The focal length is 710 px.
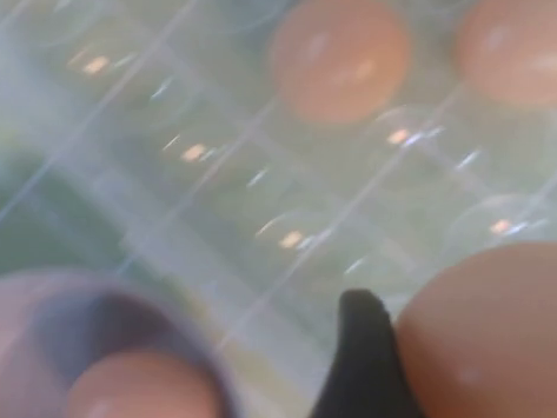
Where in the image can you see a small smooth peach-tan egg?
[538, 360]

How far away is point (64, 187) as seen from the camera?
0.270 m

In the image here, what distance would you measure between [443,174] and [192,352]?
112 millimetres

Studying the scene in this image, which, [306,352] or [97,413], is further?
[306,352]

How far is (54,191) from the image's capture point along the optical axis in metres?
0.270

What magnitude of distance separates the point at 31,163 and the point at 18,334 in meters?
0.065

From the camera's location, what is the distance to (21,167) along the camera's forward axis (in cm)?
27.1

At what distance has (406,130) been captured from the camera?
262mm

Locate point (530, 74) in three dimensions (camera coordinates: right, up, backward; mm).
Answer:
(81, 43, -231)

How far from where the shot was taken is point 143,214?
0.269 m

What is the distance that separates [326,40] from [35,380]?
164mm

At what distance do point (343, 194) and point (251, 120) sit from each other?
0.044 meters

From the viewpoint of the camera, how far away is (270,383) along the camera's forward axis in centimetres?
27.1

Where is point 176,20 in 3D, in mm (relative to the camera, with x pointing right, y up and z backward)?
(-38, 71, -266)

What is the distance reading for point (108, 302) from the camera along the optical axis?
26.8cm

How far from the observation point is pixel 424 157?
10.32 inches

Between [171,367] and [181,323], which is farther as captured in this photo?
[181,323]
